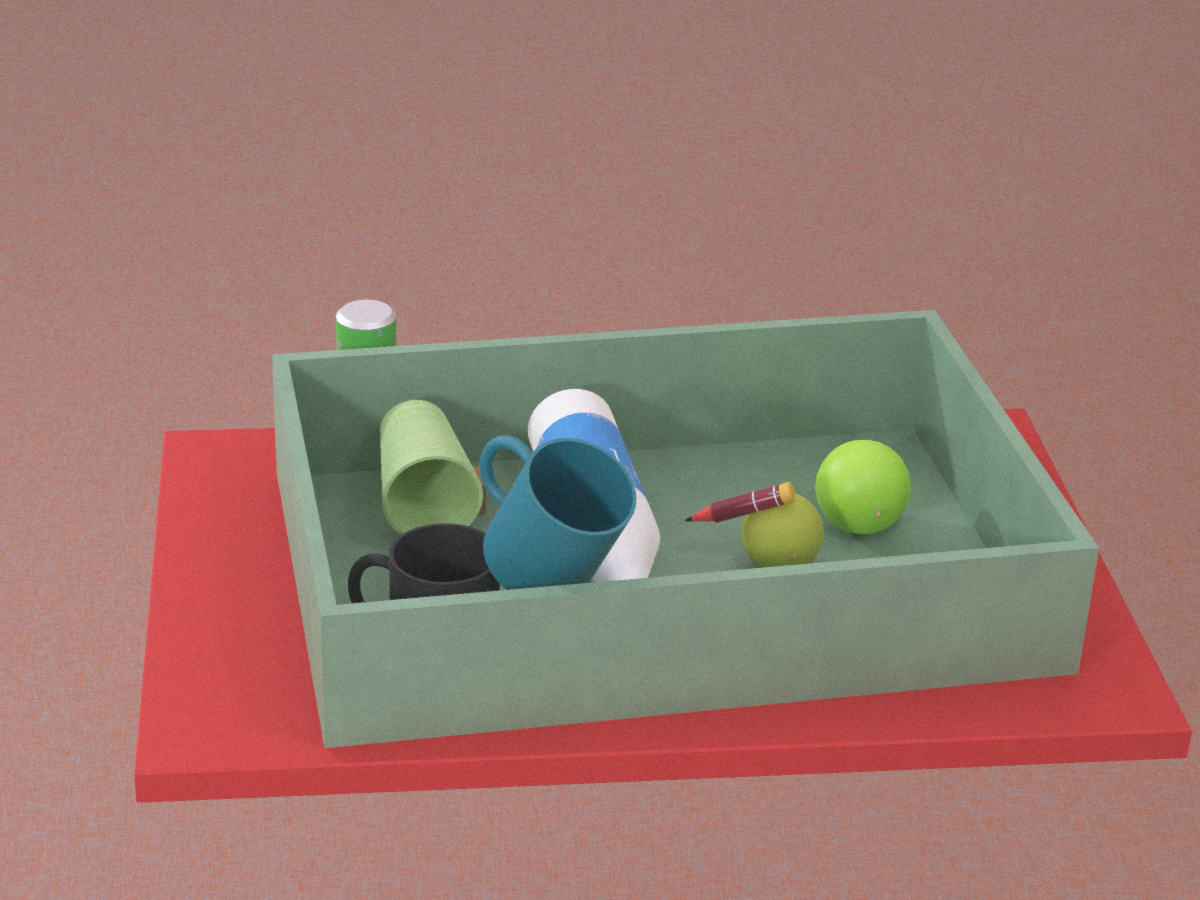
depth of the surface at [427, 801]
1: 1.5m
2: 2.8m
3: 5.5m
-> 2
Hey, which is nearer the camera, the surface at [503, 172] or the cup seen at [426, 480]?
1: the surface at [503, 172]
2: the cup seen at [426, 480]
-> 2
Say the depth of the marker seen at [746, 504].
1: 2.0m
2: 1.0m
3: 4.0m
4: 0.5m
-> 1
am i right that the surface at [671, 547] is further from camera than the surface at [771, 132]
1: No
2: Yes
-> 1
